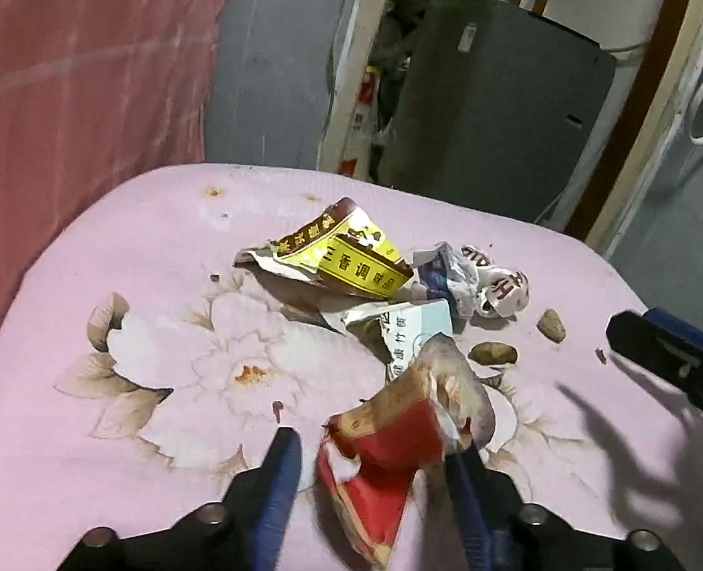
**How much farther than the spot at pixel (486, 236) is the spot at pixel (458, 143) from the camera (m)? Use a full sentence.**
The distance from the camera to the spot at pixel (458, 143) exceeds that to the spot at pixel (486, 236) by 0.755 metres.

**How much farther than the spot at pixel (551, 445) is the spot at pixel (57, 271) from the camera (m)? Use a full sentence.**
The distance from the camera to the spot at pixel (57, 271) exceeds that to the spot at pixel (551, 445) by 0.030 metres.

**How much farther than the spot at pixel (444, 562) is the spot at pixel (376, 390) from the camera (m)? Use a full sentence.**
The distance from the camera to the spot at pixel (376, 390) exceeds that to the spot at pixel (444, 562) by 0.052 metres.

